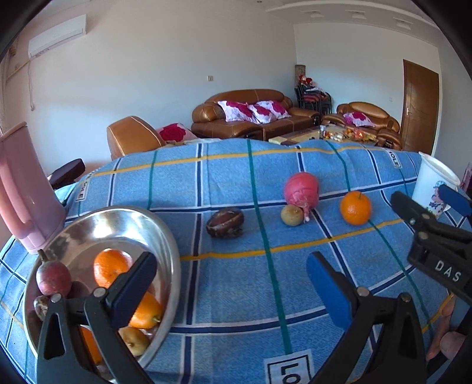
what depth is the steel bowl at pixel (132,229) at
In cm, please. 20.6 centimeters or so.
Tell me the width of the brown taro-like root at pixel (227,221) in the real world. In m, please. My estimate is 0.040 meters.
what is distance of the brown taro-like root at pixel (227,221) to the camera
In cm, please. The depth is 18.9 centimeters.
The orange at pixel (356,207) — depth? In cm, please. 18.6 centimeters.
